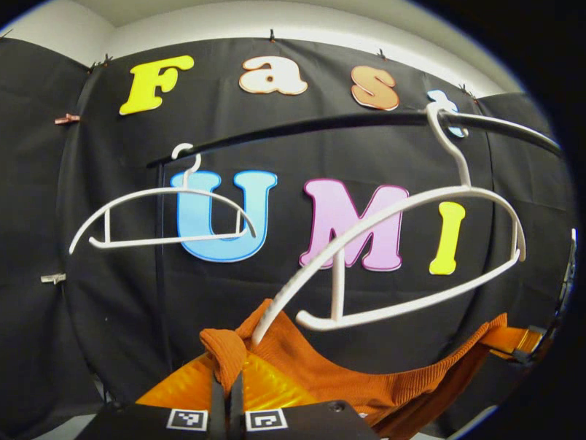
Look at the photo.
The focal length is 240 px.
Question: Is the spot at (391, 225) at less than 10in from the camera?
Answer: No

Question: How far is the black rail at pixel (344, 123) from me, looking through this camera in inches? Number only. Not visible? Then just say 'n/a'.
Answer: 9.0

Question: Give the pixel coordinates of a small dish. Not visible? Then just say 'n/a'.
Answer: n/a

